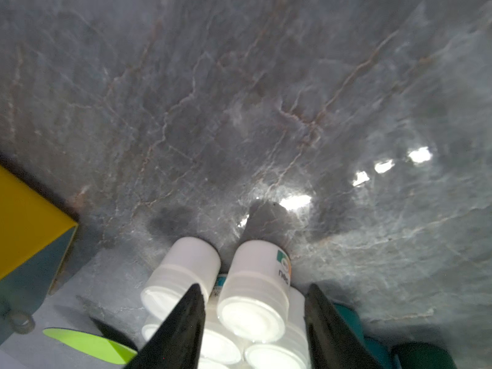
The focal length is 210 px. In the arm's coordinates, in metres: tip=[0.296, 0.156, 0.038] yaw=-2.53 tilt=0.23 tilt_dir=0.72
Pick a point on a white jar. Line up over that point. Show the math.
White jar: pixel (253, 303)
Going straight down, the gripper lands at: (252, 298)
Error right in the picture ≈ 0.002 m
Error up in the picture ≈ 0.002 m
Picture right, in the arm's axes = (cos(yaw), sin(yaw)) = (cos(-2.53), sin(-2.53)) = (-0.819, -0.574)
Picture up, in the arm's axes = (-sin(yaw), cos(yaw)) = (0.574, -0.819)
Move = error right × picture right + error up × picture up = 0.002 × (-0.819, -0.574) + 0.002 × (0.574, -0.819) = (0.000, -0.003) m
Target = tip + move = (0.296, 0.156) + (0.000, -0.003) = (0.296, 0.153) m
Length of the move = √(0.000² + (-0.003)²) = 0.003 m
Lined up before the move (within 0.02 m)? 0.003 < 0.02, so yes
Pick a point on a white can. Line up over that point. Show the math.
White can: pixel (286, 354)
Going straight down, the gripper lands at: (252, 298)
Error right in the picture ≈ 0.019 m
Error up in the picture ≈ -0.029 m
Picture right, in the arm's axes = (cos(yaw), sin(yaw)) = (cos(-2.53), sin(-2.53)) = (-0.819, -0.574)
Picture up, in the arm's axes = (-sin(yaw), cos(yaw)) = (0.574, -0.819)
Move = error right × picture right + error up × picture up = 0.019 × (-0.819, -0.574) + (-0.029) × (0.574, -0.819) = (-0.032, 0.013) m
Target = tip + move = (0.296, 0.156) + (-0.032, 0.013) = (0.264, 0.169) m
Length of the move = √((-0.032)² + 0.013²) = 0.035 m
Lined up before the move (within 0.02 m)? 0.035 ≥ 0.02, so no
